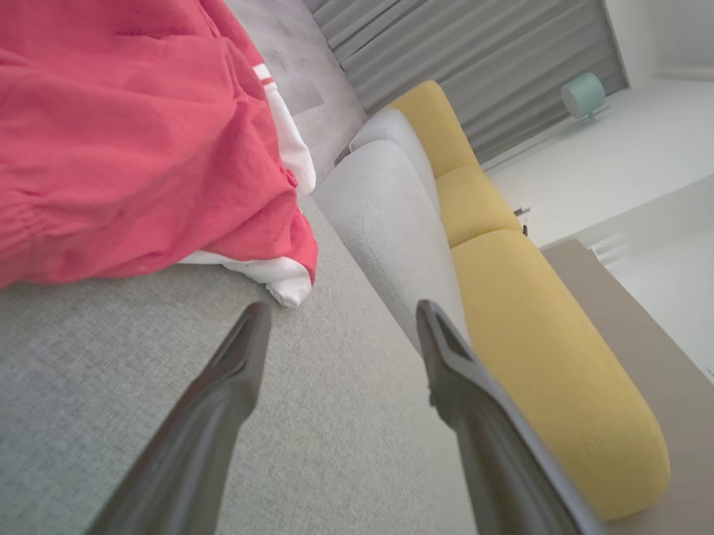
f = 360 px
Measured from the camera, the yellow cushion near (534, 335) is 1028 mm away.
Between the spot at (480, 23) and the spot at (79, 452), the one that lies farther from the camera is the spot at (480, 23).
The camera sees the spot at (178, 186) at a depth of 157 mm.
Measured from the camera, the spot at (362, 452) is 247 mm away.
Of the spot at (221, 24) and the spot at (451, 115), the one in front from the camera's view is the spot at (221, 24).
